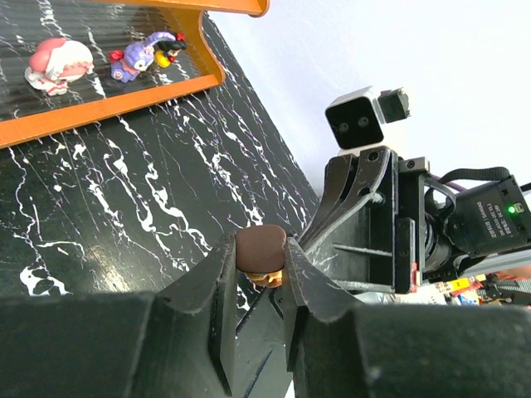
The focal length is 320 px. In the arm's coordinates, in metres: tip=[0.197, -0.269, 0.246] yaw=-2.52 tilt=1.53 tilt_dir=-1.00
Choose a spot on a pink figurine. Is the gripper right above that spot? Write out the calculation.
Pink figurine: pixel (60, 61)
Spot straight below the gripper: (56, 330)
Error right in the image ≈ -0.103 m
Error up in the image ≈ 0.202 m
Image right, in the arm's axes = (cos(yaw), sin(yaw)) = (cos(-2.52), sin(-2.52)) = (-0.813, -0.582)
Image up, in the arm's axes = (-sin(yaw), cos(yaw)) = (0.582, -0.813)
Move = error right × image right + error up × image up = -0.103 × (-0.813, -0.582) + 0.202 × (0.582, -0.813) = (0.201, -0.104) m
Target = tip + move = (0.197, -0.269) + (0.201, -0.104) = (0.398, -0.373) m
Distance to move = √(0.201² + (-0.104)²) = 0.226 m
Lined up (within 0.02 m)? 0.226 ≥ 0.02, so no
